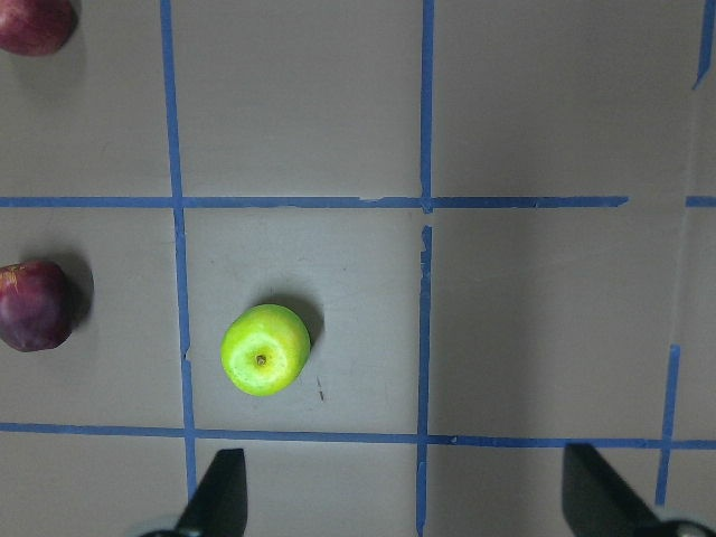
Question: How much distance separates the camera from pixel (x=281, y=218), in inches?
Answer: 19.6

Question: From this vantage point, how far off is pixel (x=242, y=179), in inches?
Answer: 19.5

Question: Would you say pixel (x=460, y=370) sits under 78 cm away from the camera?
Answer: Yep

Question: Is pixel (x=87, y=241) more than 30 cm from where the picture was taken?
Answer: Yep

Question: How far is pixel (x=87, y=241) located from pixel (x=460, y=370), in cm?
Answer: 39.0

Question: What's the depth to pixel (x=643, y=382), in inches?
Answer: 19.8

